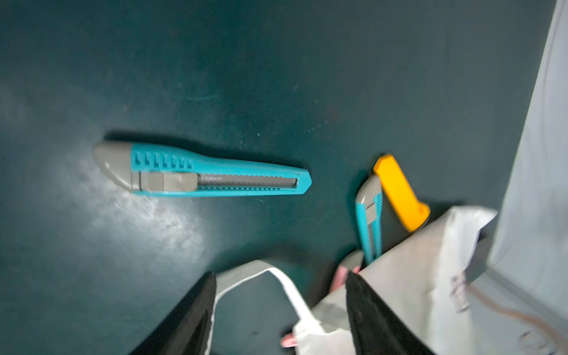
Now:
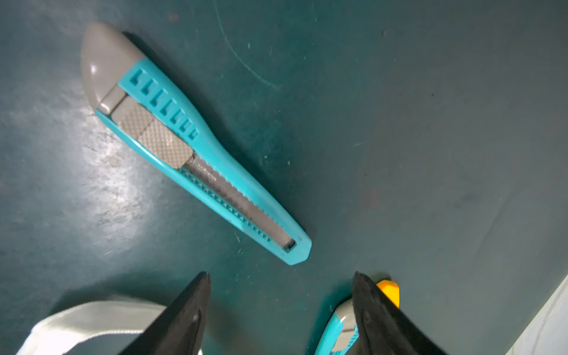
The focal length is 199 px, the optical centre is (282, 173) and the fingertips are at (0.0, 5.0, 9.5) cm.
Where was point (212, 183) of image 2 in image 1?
[220, 182]
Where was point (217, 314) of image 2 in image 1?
[282, 249]
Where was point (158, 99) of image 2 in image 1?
[157, 161]
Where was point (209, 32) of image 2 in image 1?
[151, 97]
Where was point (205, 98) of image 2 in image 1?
[179, 137]
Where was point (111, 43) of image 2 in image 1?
[112, 151]
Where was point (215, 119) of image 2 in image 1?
[194, 144]
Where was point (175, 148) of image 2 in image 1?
[185, 179]
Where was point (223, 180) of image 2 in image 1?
[226, 175]
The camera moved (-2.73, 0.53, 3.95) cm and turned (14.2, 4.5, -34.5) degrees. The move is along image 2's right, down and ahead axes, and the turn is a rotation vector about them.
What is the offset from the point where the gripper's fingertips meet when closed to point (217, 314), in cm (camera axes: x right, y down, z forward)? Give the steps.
In image 1: (282, 249)
Lens distortion: small, but non-square pixels can throw off triangulation
Estimated depth ≈ 15.5 cm
Right of the camera ≈ -5.0 cm
Down from the camera ≈ 10.4 cm
From the fingertips = (right, down, depth) − fingertips = (-5.0, 10.4, 15.5) − (0.0, 5.0, 9.5) = (-5.0, 5.4, 6.0) cm
Is that point where the fingertips would close? no
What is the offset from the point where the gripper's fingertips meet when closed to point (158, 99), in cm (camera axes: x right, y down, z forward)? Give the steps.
In image 1: (157, 161)
Lens distortion: small, but non-square pixels can throw off triangulation
Estimated depth ≈ 9.0 cm
Right of the camera ≈ -5.7 cm
Down from the camera ≈ -3.1 cm
From the fingertips = (right, down, depth) − fingertips = (-5.7, -3.1, 9.0) − (0.0, 5.0, 9.5) = (-5.7, -8.1, -0.5) cm
Is that point where the fingertips would close? no
